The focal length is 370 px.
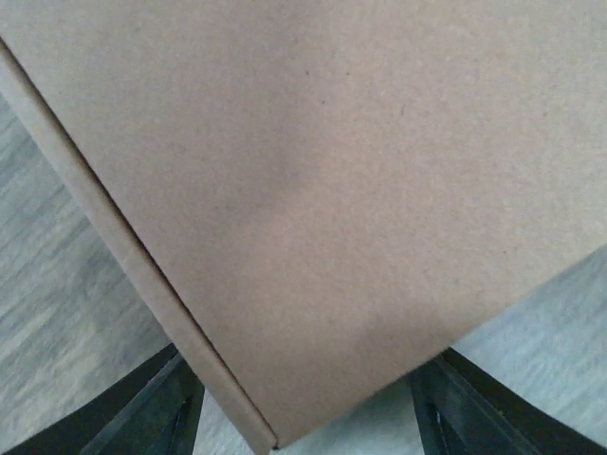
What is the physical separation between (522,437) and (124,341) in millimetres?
95

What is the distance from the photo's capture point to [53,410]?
104 millimetres

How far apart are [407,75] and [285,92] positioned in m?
0.024

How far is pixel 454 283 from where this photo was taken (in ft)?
0.220

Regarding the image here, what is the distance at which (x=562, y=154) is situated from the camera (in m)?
0.070

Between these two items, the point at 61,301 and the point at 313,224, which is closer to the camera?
the point at 313,224

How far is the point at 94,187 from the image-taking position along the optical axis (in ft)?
0.240

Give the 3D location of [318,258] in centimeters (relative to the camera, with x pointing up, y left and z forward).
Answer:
(-0.6, -0.3, 6.7)

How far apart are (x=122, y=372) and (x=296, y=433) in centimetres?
5.9

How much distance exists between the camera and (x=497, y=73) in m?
0.073

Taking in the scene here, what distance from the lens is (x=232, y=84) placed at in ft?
0.233

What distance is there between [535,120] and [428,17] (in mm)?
29

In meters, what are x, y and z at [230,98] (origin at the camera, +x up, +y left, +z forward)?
(0.025, 0.014, 0.071)

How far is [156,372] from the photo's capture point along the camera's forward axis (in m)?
0.074

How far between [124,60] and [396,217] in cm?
6.1

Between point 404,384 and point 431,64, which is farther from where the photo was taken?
point 404,384

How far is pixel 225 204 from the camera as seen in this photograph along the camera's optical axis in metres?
0.069

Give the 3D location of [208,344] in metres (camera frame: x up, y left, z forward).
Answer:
(-0.022, 0.018, 0.071)

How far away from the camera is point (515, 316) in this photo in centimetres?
9.6

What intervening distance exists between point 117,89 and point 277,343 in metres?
0.058

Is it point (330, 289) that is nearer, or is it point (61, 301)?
point (330, 289)
